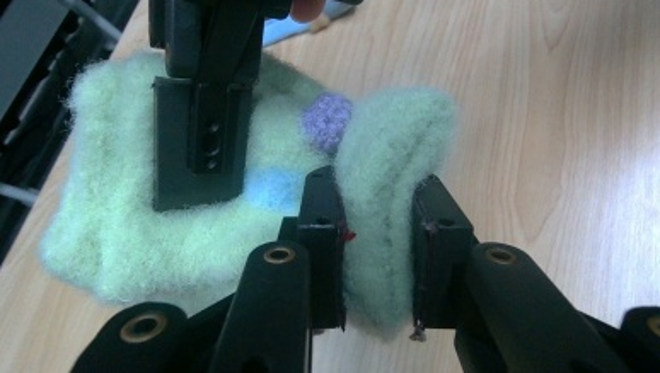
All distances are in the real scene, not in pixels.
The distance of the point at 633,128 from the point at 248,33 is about 0.22 meters.
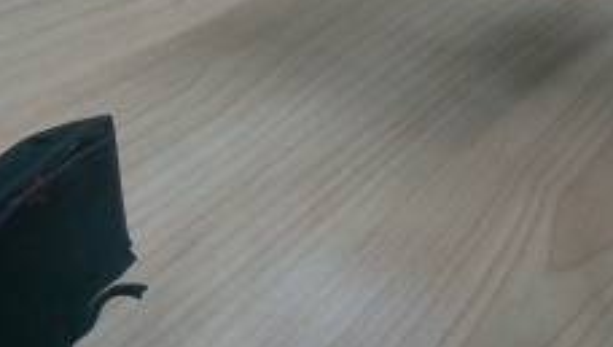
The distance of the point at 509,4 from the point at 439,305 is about 0.14 meters.
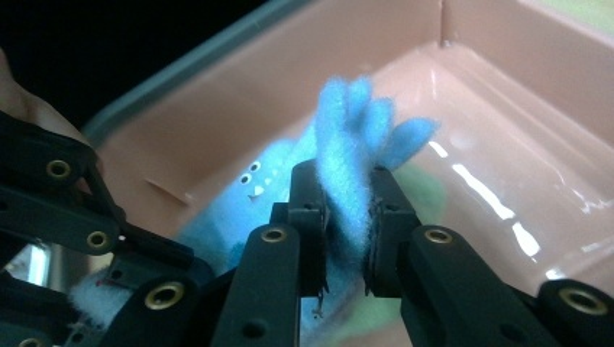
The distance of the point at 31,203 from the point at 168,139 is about 0.13 meters.
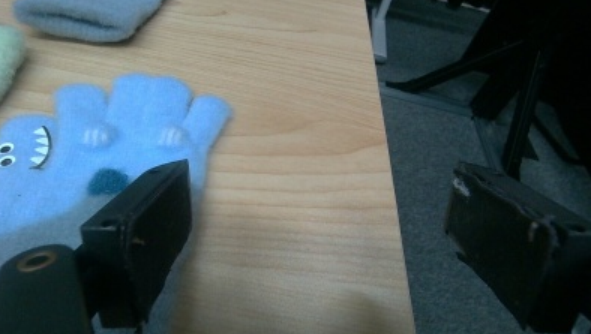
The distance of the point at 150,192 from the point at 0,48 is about 0.14 meters.
